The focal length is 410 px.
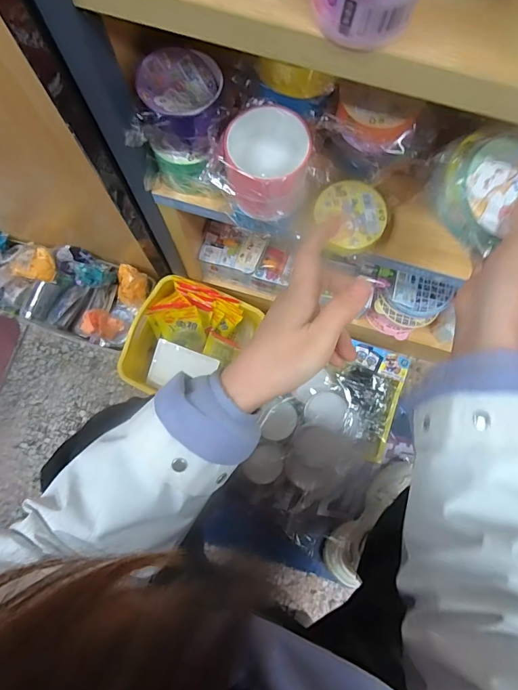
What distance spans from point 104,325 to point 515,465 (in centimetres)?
69.1

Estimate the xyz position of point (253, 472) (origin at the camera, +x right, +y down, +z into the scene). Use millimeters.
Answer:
(-11, 248, 802)

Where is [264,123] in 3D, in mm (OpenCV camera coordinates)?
(5, -223, 412)

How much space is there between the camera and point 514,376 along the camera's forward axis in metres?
0.300

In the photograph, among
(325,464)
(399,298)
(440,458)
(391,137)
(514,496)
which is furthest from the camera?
(325,464)

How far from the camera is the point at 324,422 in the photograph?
76.3 cm

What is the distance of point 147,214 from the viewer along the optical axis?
22.76 inches

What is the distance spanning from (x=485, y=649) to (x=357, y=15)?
373 mm

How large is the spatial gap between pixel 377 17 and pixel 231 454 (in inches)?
11.21

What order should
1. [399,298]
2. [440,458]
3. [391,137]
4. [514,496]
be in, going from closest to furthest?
[514,496] → [440,458] → [391,137] → [399,298]

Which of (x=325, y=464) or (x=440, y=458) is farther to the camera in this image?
(x=325, y=464)

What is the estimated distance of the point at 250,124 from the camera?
412 millimetres

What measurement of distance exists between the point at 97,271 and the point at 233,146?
1.447 feet

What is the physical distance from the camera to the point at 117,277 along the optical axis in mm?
799

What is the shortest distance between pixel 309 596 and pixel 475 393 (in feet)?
2.123

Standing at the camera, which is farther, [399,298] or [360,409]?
[360,409]

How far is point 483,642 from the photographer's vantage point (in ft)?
0.800

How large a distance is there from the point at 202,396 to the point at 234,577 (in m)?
0.622

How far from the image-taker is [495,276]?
318 millimetres

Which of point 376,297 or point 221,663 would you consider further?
point 376,297

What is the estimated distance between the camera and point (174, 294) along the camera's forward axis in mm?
793

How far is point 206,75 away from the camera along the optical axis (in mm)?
421

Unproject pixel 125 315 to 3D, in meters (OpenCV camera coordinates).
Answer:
(-0.269, -0.059, 0.826)
